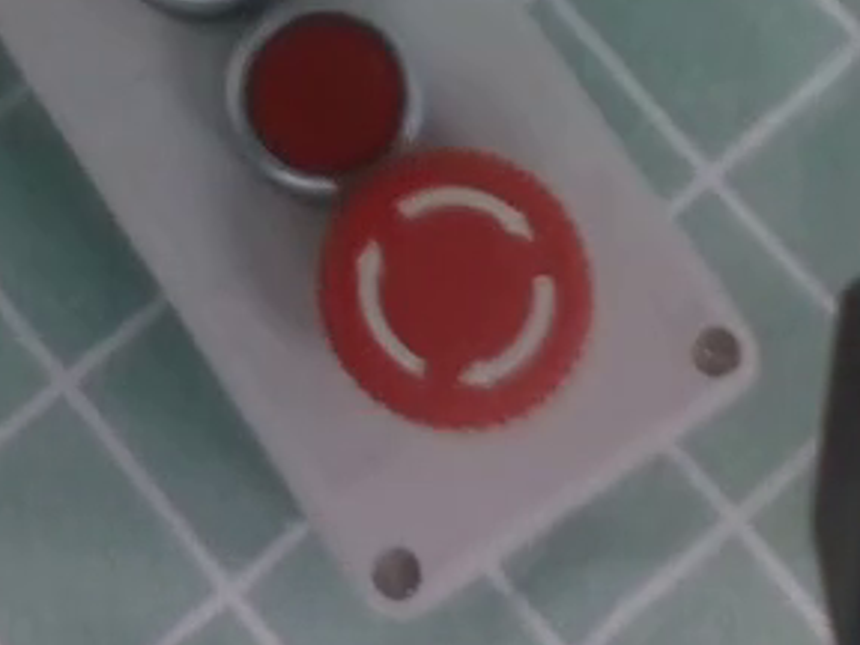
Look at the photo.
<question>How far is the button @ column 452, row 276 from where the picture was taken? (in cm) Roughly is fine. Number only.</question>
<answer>25</answer>
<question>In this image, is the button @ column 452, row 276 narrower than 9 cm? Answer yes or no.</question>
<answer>Yes</answer>
